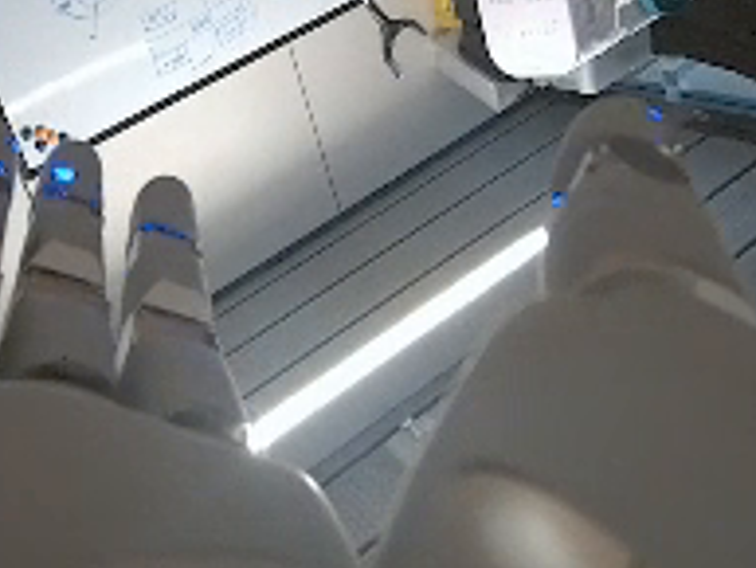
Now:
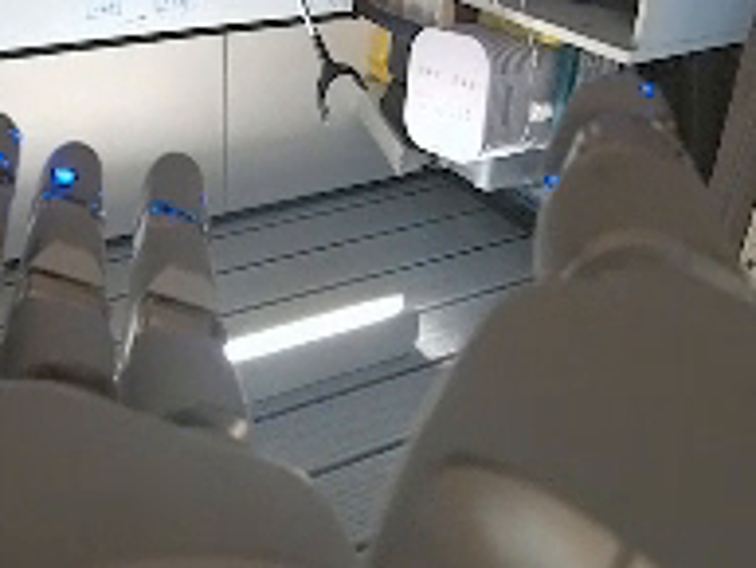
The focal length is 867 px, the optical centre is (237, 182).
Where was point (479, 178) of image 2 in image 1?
[582, 83]
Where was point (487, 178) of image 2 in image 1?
[590, 81]
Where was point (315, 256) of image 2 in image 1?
[443, 219]
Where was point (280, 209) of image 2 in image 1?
[393, 188]
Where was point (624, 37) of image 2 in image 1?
out of view
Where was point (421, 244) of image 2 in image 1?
[543, 170]
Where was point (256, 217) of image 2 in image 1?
[373, 203]
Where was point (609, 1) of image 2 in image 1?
out of view
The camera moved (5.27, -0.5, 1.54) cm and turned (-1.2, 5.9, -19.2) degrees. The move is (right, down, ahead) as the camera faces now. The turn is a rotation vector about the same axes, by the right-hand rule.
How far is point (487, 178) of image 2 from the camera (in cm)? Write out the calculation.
Same point in image 1: (590, 81)
Lens distortion: small, but non-square pixels can throw off triangulation
Depth ≈ 227.2 cm
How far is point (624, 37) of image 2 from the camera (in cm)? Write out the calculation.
Same point in image 1: out of view, so can't triangulate
Depth ≈ 180.2 cm
